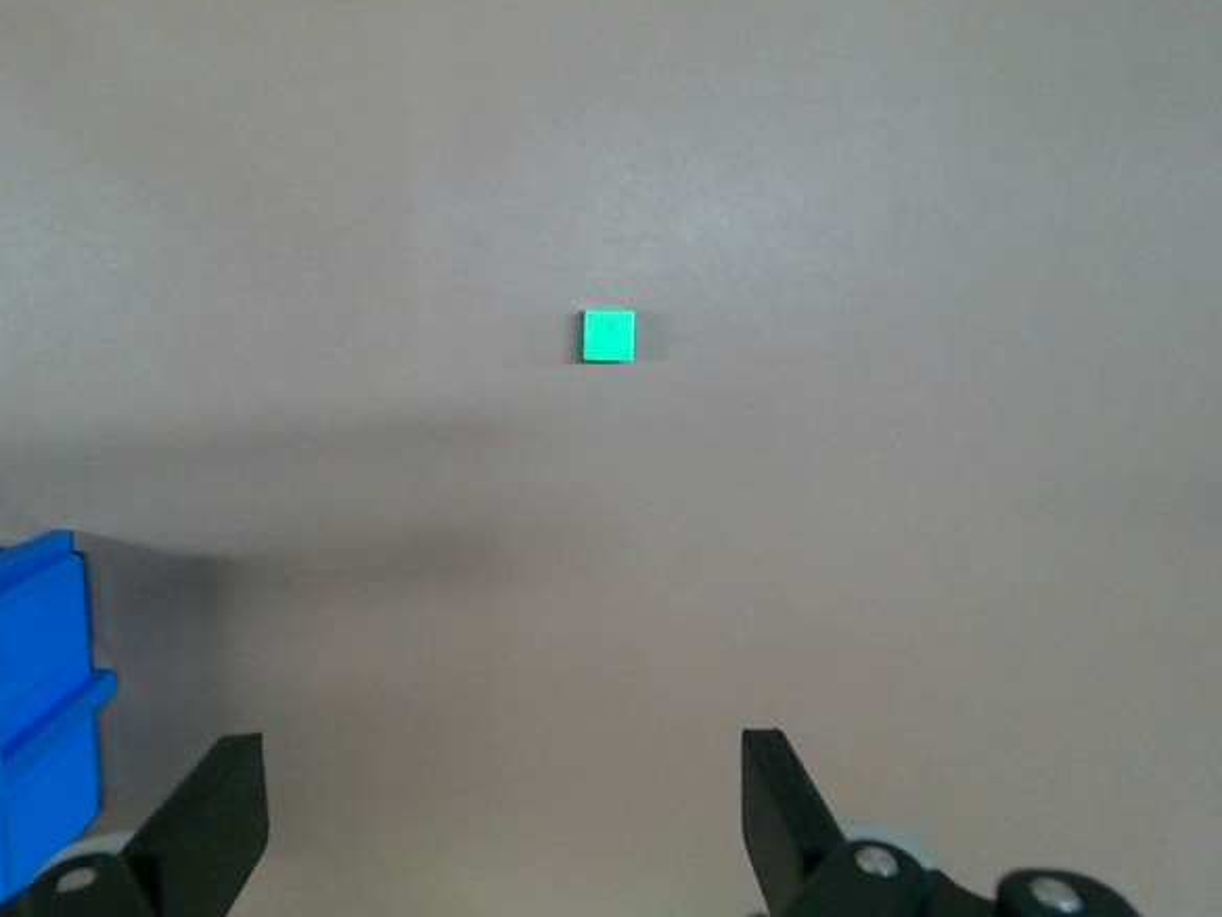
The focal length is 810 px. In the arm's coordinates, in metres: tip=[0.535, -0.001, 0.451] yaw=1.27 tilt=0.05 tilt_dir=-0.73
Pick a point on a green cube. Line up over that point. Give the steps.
Green cube: at (609, 327)
Spot straight below the gripper: (550, 432)
Error right in the image ≈ 0.044 m
Error up in the image ≈ 0.078 m
Image right, in the arm's axes = (cos(yaw), sin(yaw)) = (cos(1.27), sin(1.27)) = (0.296, 0.955)
Image up, in the arm's axes = (-sin(yaw), cos(yaw)) = (-0.955, 0.296)
Move = error right × image right + error up × image up = 0.044 × (0.296, 0.955) + 0.078 × (-0.955, 0.296) = (-0.061, 0.065) m
Goal = tip + move = (0.535, -0.001) + (-0.061, 0.065) = (0.474, 0.064) m
Distance to move = √((-0.061)² + 0.065²) = 0.089 m
Lined up before the move (within 0.02 m)? 0.089 ≥ 0.02, so no
